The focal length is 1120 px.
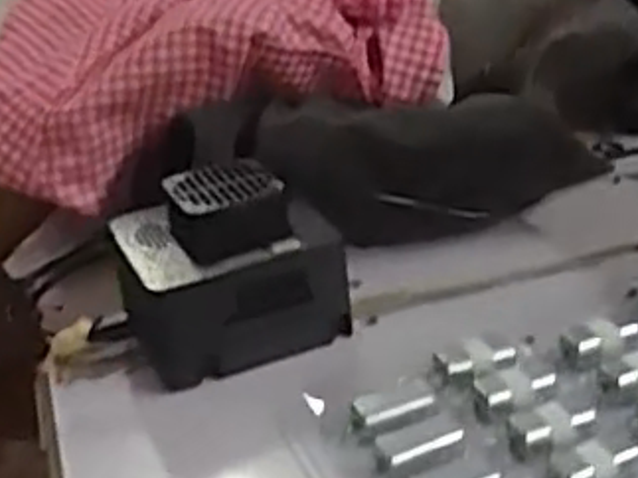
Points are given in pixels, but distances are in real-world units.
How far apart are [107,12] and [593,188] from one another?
0.859 feet

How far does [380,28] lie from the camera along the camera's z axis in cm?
55.1

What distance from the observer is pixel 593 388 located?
38.4 centimetres

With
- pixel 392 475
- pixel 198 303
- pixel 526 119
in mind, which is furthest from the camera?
pixel 526 119

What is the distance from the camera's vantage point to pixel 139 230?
445mm

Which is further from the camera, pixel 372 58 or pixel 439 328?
pixel 372 58

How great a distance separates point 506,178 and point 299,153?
89 millimetres

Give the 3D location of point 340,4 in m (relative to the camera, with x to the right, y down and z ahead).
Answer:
(0.011, -0.112, 0.535)

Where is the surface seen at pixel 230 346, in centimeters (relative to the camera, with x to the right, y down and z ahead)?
(-3.3, 4.0, 42.1)

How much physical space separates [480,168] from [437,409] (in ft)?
0.430

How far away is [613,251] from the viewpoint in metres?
0.491

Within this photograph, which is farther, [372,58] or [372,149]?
[372,58]

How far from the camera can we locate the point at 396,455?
36.3 centimetres

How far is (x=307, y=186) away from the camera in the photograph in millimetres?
487

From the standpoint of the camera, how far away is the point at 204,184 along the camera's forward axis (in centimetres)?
45.0

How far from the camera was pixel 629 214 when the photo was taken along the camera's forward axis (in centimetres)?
51.8

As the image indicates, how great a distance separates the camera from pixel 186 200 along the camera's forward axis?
1.443 feet

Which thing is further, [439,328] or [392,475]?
[439,328]

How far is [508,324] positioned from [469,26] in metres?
0.233

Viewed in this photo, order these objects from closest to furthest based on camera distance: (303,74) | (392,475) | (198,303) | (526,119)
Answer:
1. (392,475)
2. (198,303)
3. (526,119)
4. (303,74)

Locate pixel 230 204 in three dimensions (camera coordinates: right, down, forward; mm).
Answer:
(-34, -14, 439)

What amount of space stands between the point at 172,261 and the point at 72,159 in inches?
4.48

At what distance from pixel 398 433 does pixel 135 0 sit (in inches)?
12.27
